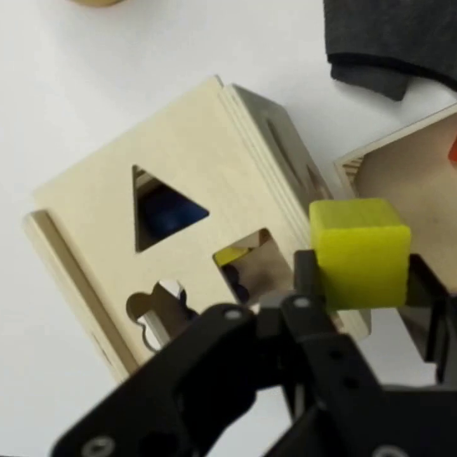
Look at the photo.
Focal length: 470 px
Query: Planning a pinch grasp on the yellow block: how wide is it (centimeters)?
Result: 3.1 cm
Query: Would you say the yellow block or the shape sorting box is farther from the camera?
Result: The shape sorting box
Query: Measure the straight-line distance from the shape sorting box at (198, 139) to the yellow block at (363, 263). Report lengths in centimeters.
Result: 12.0 cm
